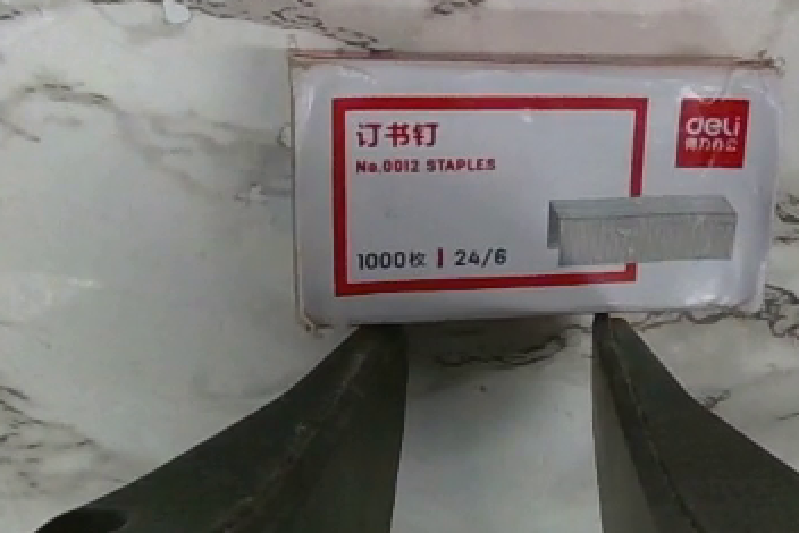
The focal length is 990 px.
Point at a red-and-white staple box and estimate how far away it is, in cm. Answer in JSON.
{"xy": [534, 191], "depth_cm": 13.5}
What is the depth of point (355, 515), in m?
0.101
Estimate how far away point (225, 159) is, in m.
0.140
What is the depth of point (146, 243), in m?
0.140
